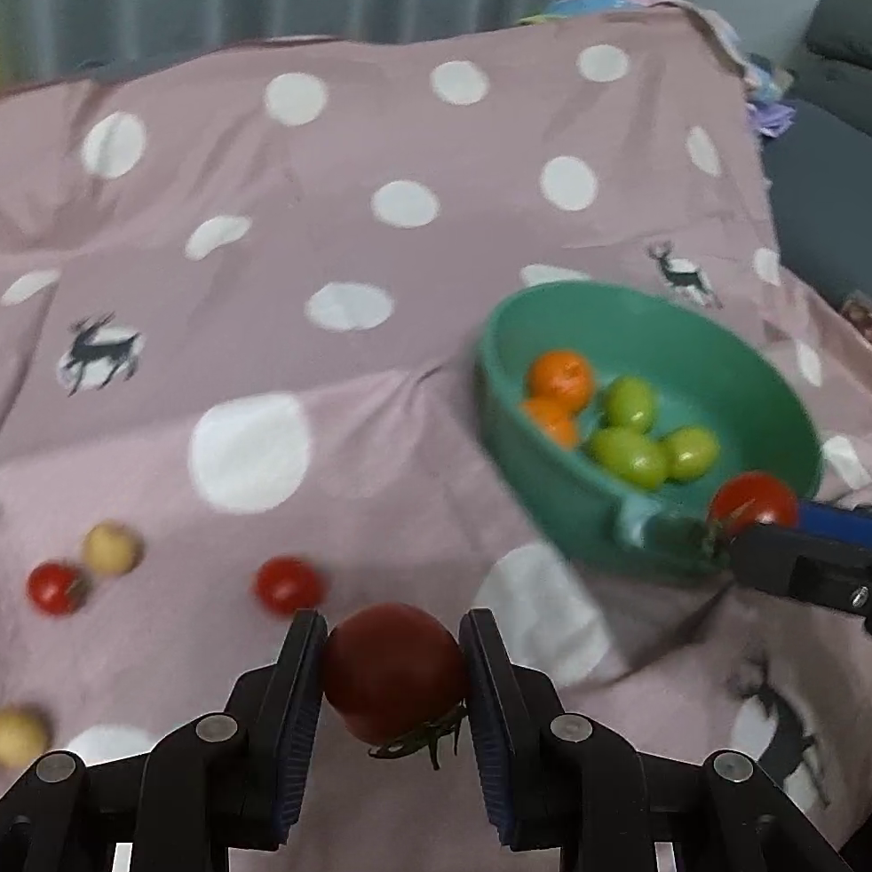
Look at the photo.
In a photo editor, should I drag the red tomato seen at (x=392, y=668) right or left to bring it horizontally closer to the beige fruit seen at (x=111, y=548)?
left
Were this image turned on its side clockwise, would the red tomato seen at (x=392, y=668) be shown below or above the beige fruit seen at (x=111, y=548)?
below
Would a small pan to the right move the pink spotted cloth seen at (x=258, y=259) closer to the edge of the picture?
yes
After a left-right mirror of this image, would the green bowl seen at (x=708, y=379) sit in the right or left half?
left
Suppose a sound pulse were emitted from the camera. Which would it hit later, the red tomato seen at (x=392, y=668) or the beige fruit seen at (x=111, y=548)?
the beige fruit
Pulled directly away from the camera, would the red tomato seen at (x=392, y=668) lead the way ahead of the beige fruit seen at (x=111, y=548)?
no
